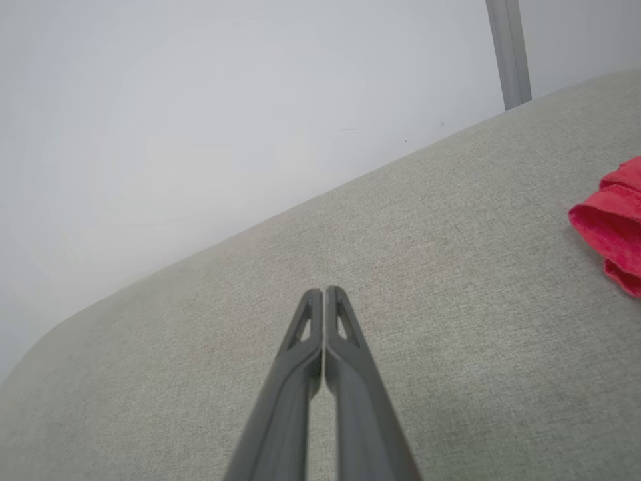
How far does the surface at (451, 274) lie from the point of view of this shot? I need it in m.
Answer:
0.23 metres
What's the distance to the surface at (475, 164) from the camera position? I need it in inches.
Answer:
13 inches
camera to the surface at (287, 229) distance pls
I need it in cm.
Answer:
40 centimetres
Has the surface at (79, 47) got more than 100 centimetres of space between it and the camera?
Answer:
No
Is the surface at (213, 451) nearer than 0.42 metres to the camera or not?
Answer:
Yes
